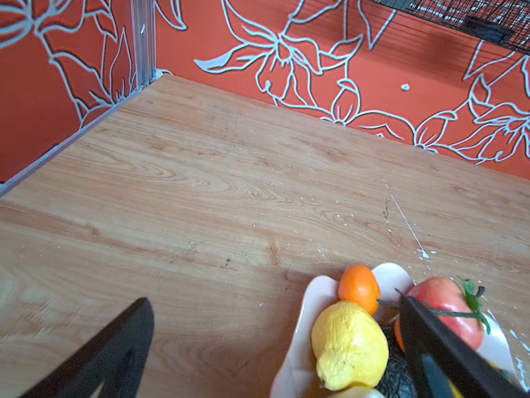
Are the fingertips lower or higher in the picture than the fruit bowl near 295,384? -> In the picture, the fingertips appear higher than the fruit bowl near 295,384.
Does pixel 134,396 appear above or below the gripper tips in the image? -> In the image, pixel 134,396 is below the gripper tips.
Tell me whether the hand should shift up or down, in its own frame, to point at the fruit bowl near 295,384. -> It's down.
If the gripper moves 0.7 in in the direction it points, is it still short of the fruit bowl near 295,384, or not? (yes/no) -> yes
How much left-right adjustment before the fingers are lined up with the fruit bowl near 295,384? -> Close to 1.6 cm to the right.
